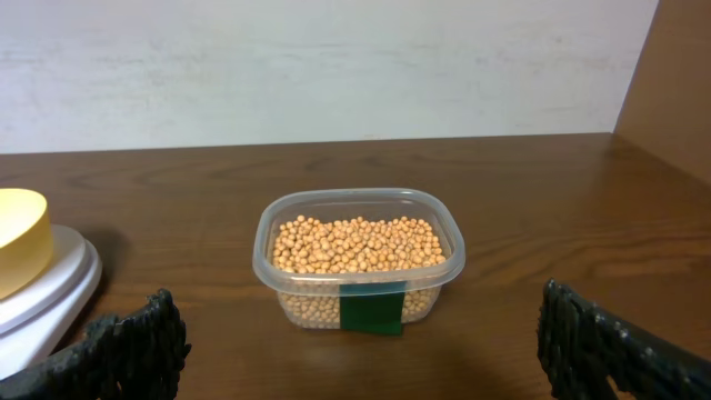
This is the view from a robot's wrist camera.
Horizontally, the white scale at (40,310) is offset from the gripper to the left.
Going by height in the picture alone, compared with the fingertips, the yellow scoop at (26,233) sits higher.
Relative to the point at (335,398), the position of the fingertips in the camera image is higher.
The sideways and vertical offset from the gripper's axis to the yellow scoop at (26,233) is 242 mm to the left and 62 mm down.
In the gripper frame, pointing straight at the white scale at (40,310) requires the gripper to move down.
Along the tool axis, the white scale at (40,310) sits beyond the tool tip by 136 mm.
